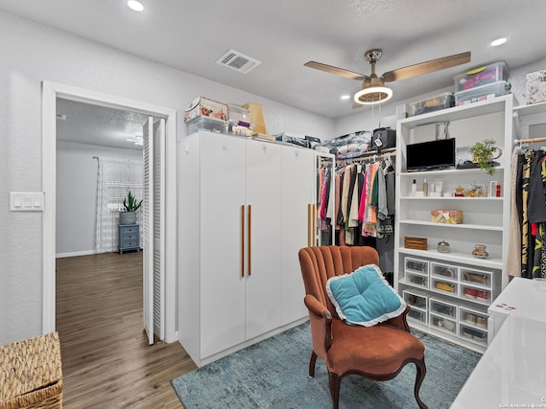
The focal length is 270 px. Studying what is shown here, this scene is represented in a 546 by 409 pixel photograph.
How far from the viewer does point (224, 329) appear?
2238 mm

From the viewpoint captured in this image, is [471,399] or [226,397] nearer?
[471,399]

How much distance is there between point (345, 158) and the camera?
3.51 metres

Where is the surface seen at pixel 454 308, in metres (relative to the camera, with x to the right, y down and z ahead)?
(1.68, 0.97, 2.48)

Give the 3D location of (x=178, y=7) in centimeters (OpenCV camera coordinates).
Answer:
(-62, -130, 177)

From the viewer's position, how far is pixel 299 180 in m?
2.78

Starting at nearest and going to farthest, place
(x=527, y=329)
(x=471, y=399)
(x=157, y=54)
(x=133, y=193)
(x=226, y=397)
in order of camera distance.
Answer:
(x=471, y=399) < (x=527, y=329) < (x=226, y=397) < (x=157, y=54) < (x=133, y=193)

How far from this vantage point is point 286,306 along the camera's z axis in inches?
106

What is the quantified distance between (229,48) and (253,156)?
2.99 ft

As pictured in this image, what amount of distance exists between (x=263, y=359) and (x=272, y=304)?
0.48m

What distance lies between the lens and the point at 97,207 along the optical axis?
20.7 ft

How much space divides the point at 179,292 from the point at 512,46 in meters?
3.51

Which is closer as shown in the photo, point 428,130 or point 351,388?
point 351,388

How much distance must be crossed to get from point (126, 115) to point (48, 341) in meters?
3.46

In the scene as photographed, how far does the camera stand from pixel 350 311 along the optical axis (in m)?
1.84

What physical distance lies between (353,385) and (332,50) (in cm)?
261

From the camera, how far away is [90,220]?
20.5 feet

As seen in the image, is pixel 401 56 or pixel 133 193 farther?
pixel 133 193

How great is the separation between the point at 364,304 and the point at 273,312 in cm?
101

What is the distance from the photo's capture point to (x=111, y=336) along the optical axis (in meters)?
2.61

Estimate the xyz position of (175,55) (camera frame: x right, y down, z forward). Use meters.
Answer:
(-0.85, -1.30, 2.34)

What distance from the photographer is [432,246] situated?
292cm

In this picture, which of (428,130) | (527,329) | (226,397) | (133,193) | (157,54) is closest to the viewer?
(527,329)
